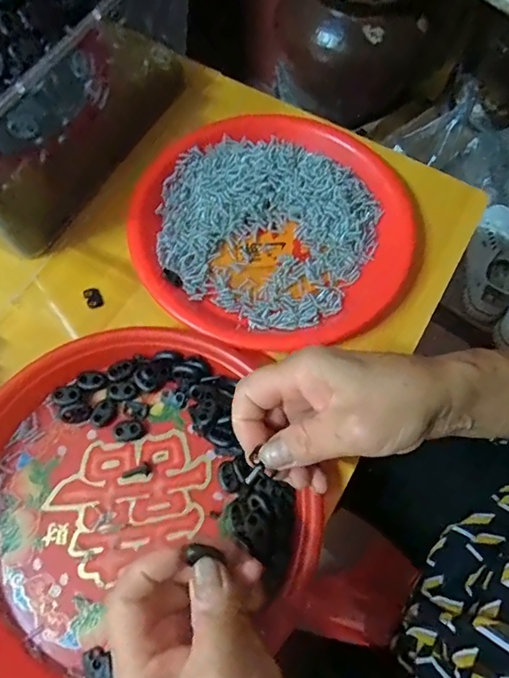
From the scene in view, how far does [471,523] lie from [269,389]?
0.21m

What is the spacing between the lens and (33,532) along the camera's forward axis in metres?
0.32

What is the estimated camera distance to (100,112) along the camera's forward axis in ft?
1.27

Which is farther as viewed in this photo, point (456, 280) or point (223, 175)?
point (456, 280)

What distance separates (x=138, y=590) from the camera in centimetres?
23.4

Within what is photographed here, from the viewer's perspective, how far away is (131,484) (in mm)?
333

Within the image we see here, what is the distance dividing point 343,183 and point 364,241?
5.4 cm

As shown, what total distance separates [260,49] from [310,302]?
3.183ft

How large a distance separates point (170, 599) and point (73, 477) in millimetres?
129

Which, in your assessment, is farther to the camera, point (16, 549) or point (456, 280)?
point (456, 280)

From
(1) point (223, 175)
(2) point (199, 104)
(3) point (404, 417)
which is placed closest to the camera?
(3) point (404, 417)

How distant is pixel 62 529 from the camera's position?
32.1 centimetres

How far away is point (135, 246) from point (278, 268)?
0.383ft

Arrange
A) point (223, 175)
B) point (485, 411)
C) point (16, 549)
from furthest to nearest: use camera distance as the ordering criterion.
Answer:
point (223, 175), point (16, 549), point (485, 411)

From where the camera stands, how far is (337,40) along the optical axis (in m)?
0.83

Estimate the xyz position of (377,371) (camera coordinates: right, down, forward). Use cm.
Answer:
(6.2, 1.6, 24.6)

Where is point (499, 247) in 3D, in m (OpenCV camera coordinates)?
(0.452, -0.169, 0.896)

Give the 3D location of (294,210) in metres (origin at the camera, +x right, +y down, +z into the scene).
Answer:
(0.034, -0.110, 0.418)

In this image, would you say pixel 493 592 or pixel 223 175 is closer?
pixel 493 592

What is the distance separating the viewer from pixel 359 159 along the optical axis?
0.43 metres

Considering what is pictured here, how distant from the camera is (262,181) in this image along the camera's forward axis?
0.41 meters

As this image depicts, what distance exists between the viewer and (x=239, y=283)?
397mm

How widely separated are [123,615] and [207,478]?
11.8 cm
